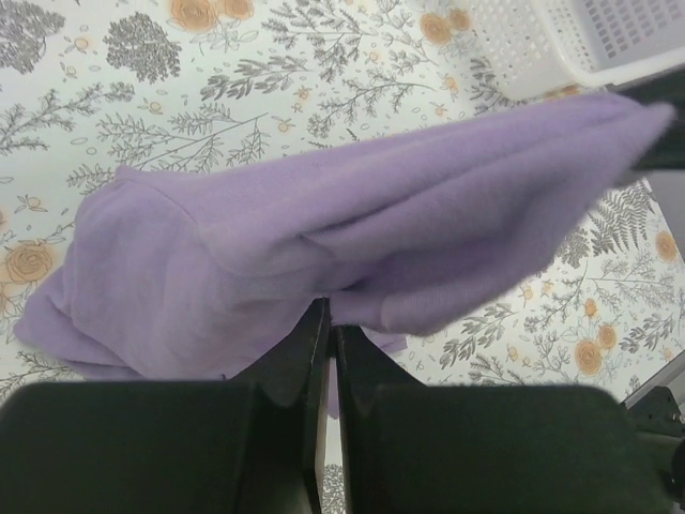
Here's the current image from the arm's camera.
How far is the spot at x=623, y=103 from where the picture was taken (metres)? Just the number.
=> 0.077
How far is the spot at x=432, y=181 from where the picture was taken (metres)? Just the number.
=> 0.087
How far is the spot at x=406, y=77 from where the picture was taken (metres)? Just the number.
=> 0.441
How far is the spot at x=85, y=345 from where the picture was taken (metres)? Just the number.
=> 0.273
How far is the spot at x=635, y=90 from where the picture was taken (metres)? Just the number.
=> 0.078
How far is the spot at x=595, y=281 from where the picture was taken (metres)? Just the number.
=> 0.487
